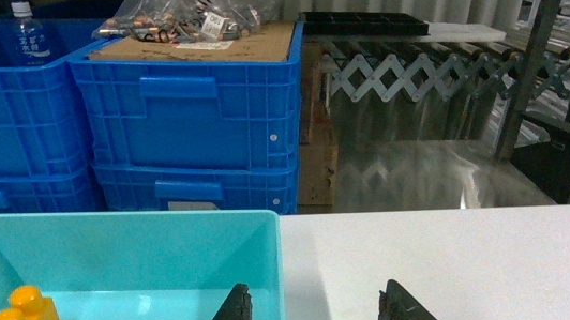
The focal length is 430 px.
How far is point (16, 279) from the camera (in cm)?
46.9
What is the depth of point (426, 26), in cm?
152.6
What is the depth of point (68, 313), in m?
0.454
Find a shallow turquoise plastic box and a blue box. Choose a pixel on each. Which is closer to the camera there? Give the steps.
Shallow turquoise plastic box: pixel (139, 282), depth ~ 47.9 cm
Blue box: pixel (220, 116), depth ~ 61.3 cm
Compare the depths: 47.9 < 61.3
Closer to the camera: shallow turquoise plastic box
